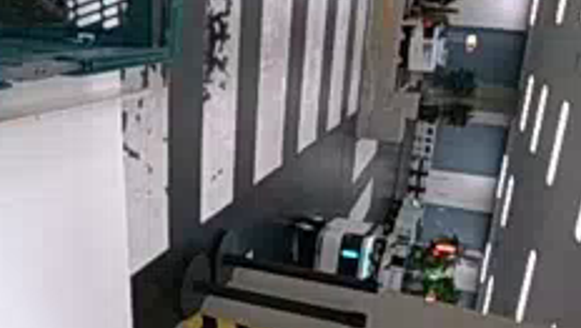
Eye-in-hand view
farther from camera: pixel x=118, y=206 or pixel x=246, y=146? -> pixel x=246, y=146
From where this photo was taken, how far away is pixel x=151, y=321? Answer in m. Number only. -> 2.38
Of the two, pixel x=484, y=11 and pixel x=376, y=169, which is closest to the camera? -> pixel x=376, y=169
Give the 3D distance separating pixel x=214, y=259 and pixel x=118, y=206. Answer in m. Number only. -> 2.32
